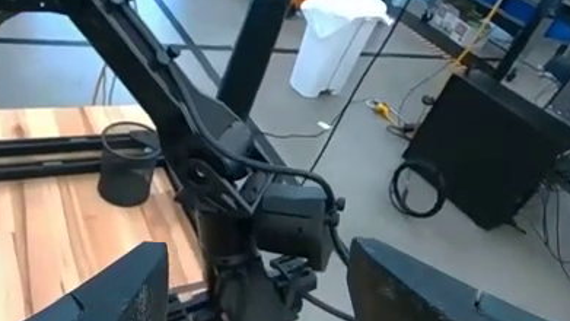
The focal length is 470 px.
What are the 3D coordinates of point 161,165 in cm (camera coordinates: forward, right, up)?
(79.8, -21.5, -0.9)

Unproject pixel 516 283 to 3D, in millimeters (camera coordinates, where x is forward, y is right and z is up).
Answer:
(2319, 1050, -567)

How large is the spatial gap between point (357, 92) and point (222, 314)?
10.349 feet

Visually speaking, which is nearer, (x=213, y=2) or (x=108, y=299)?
(x=108, y=299)

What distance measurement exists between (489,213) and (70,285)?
227.6cm

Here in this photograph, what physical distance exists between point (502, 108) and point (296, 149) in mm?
995

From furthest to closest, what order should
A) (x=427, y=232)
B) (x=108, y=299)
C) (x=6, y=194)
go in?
(x=427, y=232)
(x=6, y=194)
(x=108, y=299)

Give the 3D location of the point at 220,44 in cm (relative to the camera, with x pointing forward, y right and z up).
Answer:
(334.2, -46.2, 82.1)

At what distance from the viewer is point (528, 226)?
2.751 metres

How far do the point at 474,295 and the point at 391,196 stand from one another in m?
2.548

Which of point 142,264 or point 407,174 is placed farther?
point 407,174

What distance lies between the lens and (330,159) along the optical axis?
2.677 m

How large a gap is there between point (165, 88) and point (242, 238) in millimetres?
158

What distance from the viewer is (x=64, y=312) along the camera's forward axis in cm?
6.4

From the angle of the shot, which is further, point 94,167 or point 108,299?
point 94,167

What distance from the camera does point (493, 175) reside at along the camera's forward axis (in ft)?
7.874

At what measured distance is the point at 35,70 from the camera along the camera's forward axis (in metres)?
2.373

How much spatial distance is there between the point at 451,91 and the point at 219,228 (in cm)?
224.7

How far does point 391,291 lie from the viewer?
0.090 meters

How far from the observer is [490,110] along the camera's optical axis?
2.347m

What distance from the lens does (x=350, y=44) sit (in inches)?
118.75

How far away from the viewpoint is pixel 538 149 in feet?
7.309

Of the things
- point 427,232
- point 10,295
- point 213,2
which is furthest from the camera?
point 213,2
